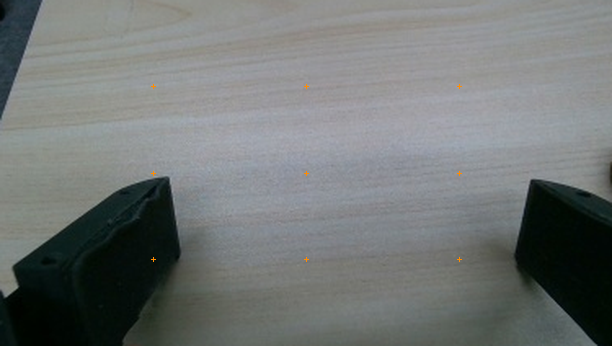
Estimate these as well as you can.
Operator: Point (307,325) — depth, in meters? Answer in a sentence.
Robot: From the look of it, point (307,325) is 0.088 m from the camera.
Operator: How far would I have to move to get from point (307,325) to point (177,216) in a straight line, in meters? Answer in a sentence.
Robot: The Euclidean distance from point (307,325) to point (177,216) measures 0.047 m.
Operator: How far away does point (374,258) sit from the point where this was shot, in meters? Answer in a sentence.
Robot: The estimated depth of point (374,258) from the camera is 0.095 m.
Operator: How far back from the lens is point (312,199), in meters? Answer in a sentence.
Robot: Along the camera's viewing axis, point (312,199) is 0.103 m out.
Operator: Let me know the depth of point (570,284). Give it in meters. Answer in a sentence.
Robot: Looking through the camera, point (570,284) is about 0.069 m away.
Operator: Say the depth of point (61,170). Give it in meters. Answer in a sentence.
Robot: Along the camera's viewing axis, point (61,170) is 0.110 m out.
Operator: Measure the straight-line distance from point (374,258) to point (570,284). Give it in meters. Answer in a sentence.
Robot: A straight line from point (374,258) to point (570,284) would be 0.043 m long.
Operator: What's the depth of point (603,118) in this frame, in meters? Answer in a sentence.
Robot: The distance from the camera to point (603,118) is 0.114 m.
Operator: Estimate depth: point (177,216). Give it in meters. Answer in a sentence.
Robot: Point (177,216) is at a depth of 0.102 m.
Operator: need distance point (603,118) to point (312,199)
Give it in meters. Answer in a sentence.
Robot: The actual distance between point (603,118) and point (312,199) is close to 0.101 m.
